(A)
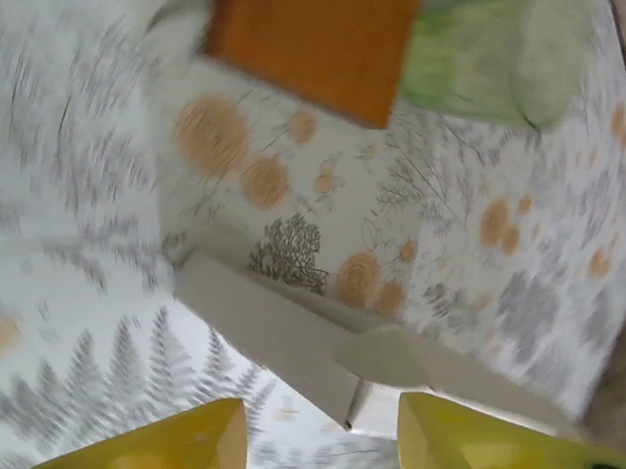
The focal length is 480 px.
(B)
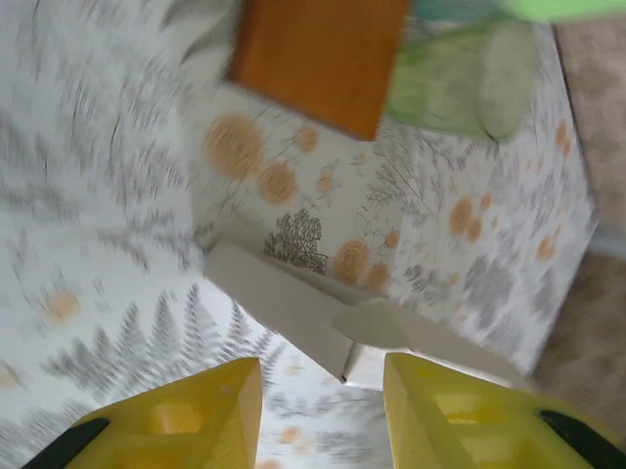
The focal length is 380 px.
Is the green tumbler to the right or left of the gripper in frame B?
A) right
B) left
A)
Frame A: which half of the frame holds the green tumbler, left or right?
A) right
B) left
A)
